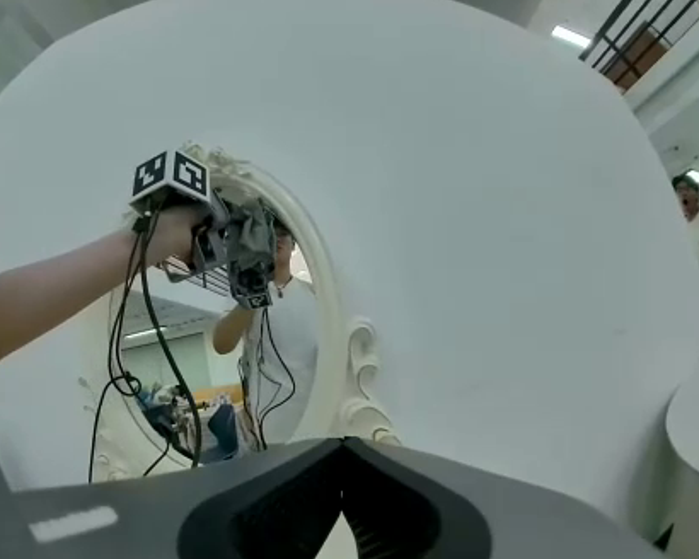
spatial distance the spot at pixel (418, 203) to the spot at pixel (488, 266) (inches):
7
the spot at pixel (418, 203) distance to camera (inches):
19
the spot at pixel (288, 237) camera depth (inches):
19
depth reading for the spot at pixel (307, 368) (inches):
17
the spot at pixel (522, 341) depth from viewpoint (inches):
17
